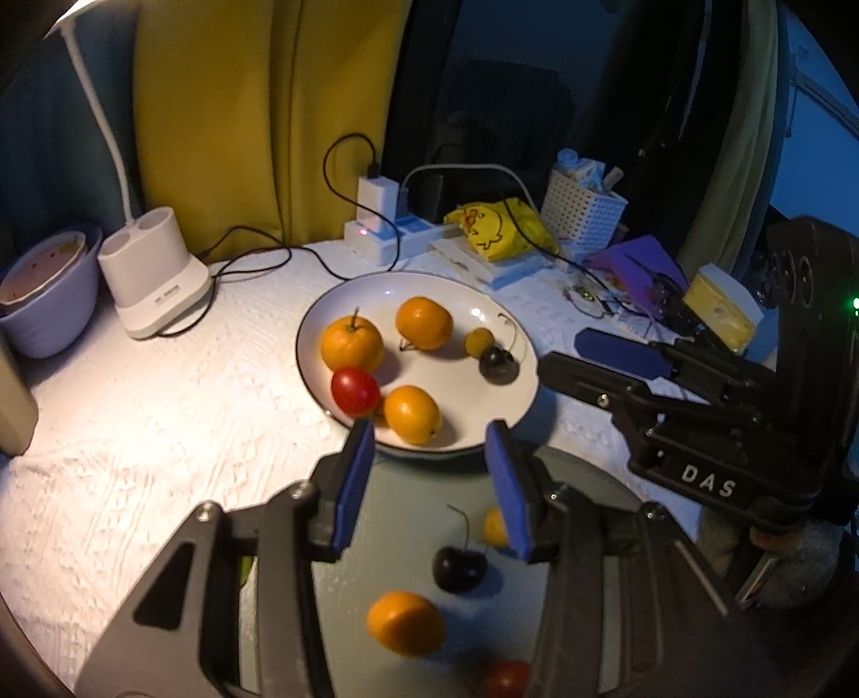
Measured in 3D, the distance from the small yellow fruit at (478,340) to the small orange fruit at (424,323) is 0.047 meters.
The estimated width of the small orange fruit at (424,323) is 0.042 meters.
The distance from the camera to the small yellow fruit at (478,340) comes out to 0.252 meters.
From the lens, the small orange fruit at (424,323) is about 0.234 meters away.
